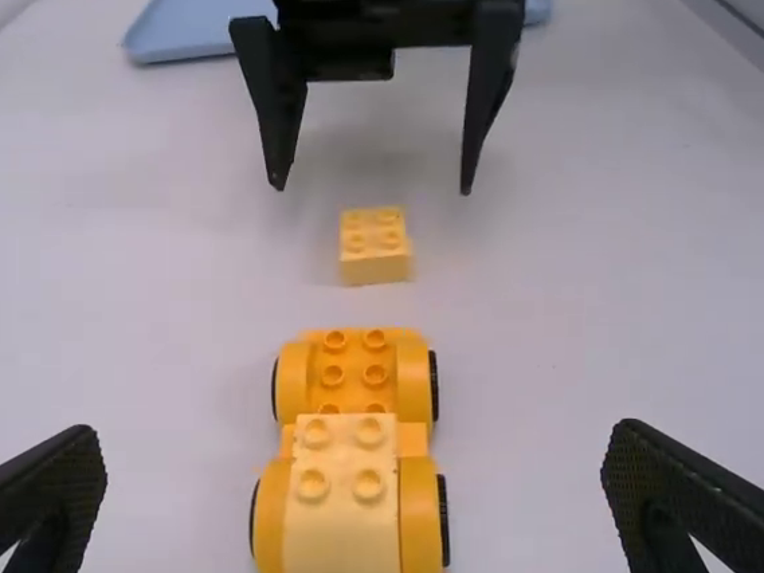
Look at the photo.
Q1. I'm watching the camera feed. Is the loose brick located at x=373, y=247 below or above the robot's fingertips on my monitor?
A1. The loose brick located at x=373, y=247 appears above the robot's fingertips in the 2D image.

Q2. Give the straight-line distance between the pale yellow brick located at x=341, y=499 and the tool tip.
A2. It measures 0.064m.

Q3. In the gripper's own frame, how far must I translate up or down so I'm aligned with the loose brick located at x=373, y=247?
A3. Go 0.030m down.

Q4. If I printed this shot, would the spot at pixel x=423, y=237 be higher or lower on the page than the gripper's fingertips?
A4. The spot at pixel x=423, y=237 is higher in the shot.

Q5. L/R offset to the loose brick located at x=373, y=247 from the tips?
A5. Around 0.010m to the right.

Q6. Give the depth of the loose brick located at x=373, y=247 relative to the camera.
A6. About 0.248m.

